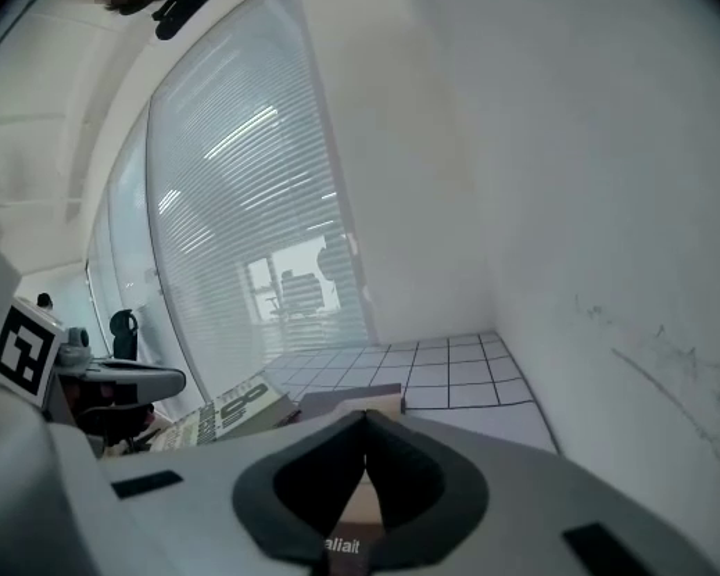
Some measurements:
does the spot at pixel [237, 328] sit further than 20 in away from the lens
Yes.

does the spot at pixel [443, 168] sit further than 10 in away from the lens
Yes.

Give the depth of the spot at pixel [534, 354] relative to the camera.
8.4 in.

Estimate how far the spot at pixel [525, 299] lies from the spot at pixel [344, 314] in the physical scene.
16.7 in.

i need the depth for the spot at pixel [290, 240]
22.9 in.

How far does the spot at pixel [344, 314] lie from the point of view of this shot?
22.2 in.

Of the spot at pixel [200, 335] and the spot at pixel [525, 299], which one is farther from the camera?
The spot at pixel [200, 335].

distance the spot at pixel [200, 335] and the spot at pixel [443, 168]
43.7 in.

